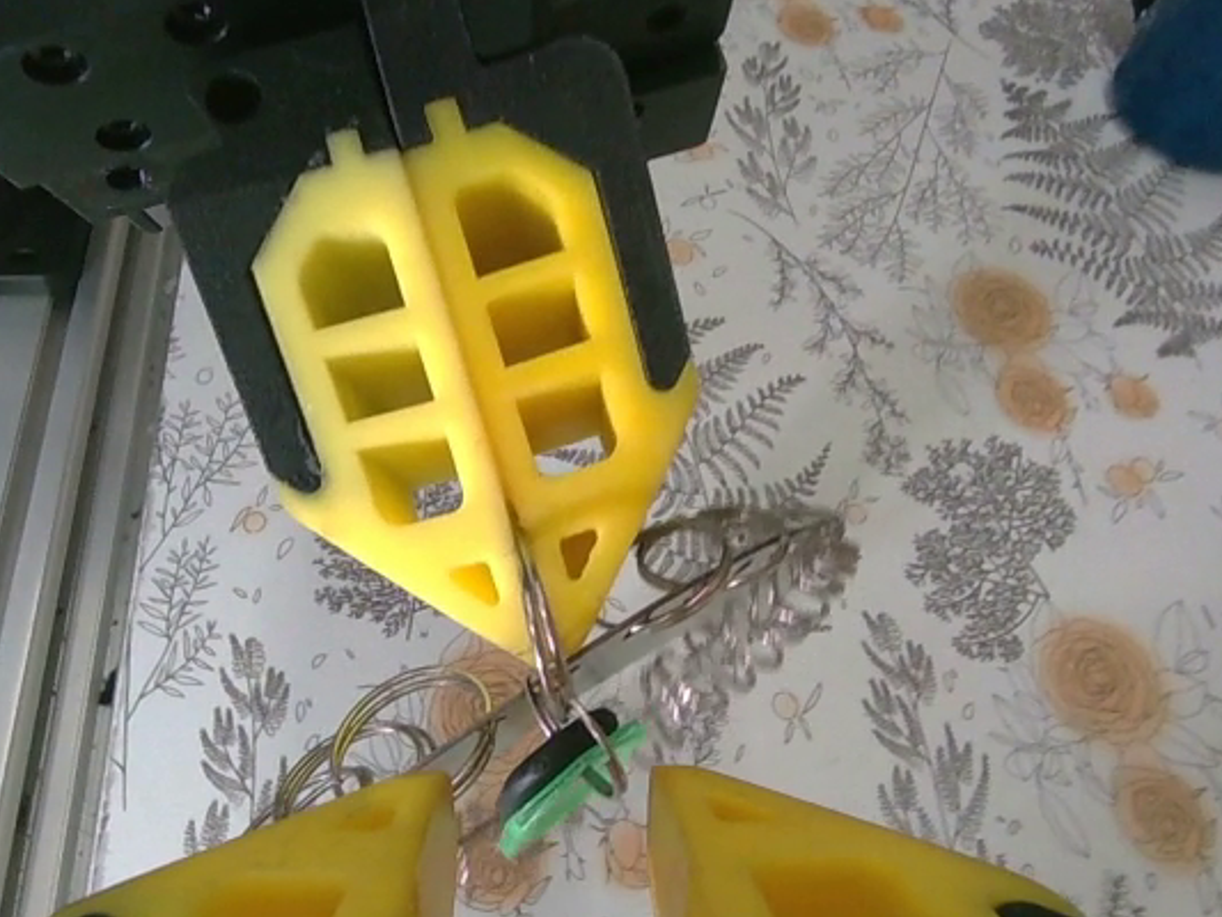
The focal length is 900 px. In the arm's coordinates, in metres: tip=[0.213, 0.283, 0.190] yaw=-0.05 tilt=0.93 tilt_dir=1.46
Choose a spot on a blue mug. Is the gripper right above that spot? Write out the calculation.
Blue mug: at (1191, 81)
Spot straight below the gripper: (501, 898)
Gap right in the image ≈ 0.282 m
Gap up in the image ≈ 0.297 m
Image right, in the arm's axes = (cos(yaw), sin(yaw)) = (cos(-0.05), sin(-0.05)) = (0.999, -0.050)
Image up, in the arm's axes = (-sin(yaw), cos(yaw)) = (0.050, 0.999)
Move = gap right * image right + gap up * image up = 0.282 * (0.999, -0.050) + 0.297 * (0.050, 0.999) = (0.297, 0.283) m
Target = tip + move = (0.213, 0.283) + (0.297, 0.283) = (0.510, 0.566) m
Length of the move = sqrt(0.297^2 + 0.283^2) = 0.410 m
Lined up (within 0.02 m)? 0.410 >= 0.02, so no
